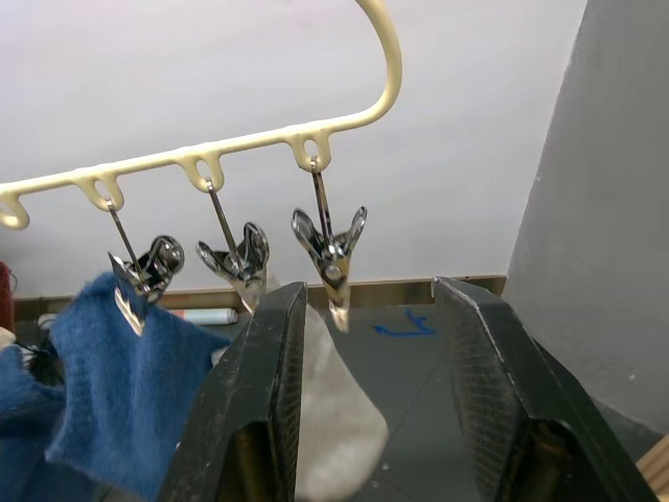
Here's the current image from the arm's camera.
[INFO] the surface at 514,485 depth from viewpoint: 6.6 centimetres
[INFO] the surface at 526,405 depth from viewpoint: 6.1 centimetres
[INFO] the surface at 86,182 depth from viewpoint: 18.9 centimetres
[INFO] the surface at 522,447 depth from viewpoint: 6.3 centimetres
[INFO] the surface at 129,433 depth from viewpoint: 15.0 centimetres
